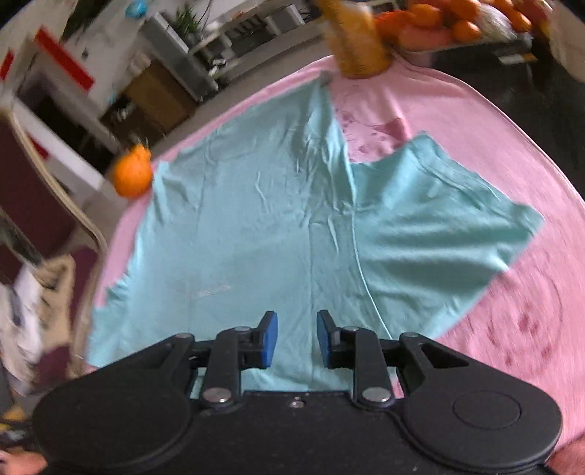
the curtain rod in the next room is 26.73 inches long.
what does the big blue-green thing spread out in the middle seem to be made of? fabric
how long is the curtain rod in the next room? 26.73 inches
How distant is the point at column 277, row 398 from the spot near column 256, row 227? The distance is about 0.228 m.
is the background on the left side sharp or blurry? blurry
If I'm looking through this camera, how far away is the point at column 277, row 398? 0.056 m, roughly.
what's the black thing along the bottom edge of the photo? a robot gripper
